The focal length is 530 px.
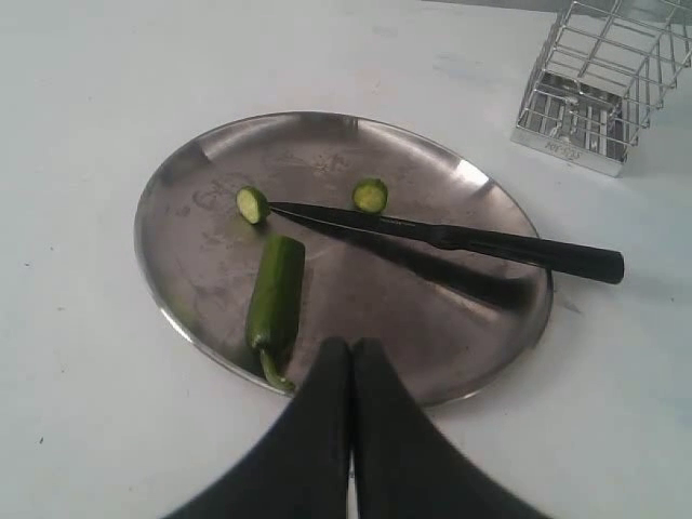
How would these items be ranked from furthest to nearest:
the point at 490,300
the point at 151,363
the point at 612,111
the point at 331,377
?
the point at 612,111 > the point at 490,300 > the point at 151,363 > the point at 331,377

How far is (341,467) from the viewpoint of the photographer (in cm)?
7.2

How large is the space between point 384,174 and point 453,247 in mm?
95

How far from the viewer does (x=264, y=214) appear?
1.095 ft

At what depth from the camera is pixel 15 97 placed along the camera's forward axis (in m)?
0.400

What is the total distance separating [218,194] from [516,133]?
280 mm

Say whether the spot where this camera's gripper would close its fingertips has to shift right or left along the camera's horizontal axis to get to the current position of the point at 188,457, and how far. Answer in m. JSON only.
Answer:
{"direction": "left", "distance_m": 0.068}

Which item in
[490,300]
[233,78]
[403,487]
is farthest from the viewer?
[233,78]

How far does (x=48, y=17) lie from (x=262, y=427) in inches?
18.29

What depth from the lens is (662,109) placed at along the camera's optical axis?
2.026 feet

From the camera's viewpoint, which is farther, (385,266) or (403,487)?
(385,266)

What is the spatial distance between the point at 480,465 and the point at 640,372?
0.126 metres

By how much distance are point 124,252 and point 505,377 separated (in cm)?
22.1

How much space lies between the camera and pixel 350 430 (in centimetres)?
9.4

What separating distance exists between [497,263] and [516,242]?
0.089 ft

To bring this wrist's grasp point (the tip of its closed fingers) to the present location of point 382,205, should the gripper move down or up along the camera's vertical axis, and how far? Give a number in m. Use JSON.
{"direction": "up", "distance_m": 0.052}

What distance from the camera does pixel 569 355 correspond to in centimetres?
30.8

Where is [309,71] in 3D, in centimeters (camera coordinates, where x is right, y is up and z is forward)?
(-3.4, 16.0, 51.9)

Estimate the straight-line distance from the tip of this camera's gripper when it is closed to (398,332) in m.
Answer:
0.178

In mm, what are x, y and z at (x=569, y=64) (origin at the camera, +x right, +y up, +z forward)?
(265, 202, 633)

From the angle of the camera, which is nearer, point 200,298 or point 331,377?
point 331,377

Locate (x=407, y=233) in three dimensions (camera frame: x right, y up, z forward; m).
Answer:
(0.040, 0.002, 0.342)

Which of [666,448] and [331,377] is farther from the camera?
[666,448]

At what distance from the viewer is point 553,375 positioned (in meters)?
0.295

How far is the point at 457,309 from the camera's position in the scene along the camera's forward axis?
0.315m

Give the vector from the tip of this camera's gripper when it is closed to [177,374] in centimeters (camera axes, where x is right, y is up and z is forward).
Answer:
(-8.1, -3.4, 13.5)

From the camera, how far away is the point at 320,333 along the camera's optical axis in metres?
0.284
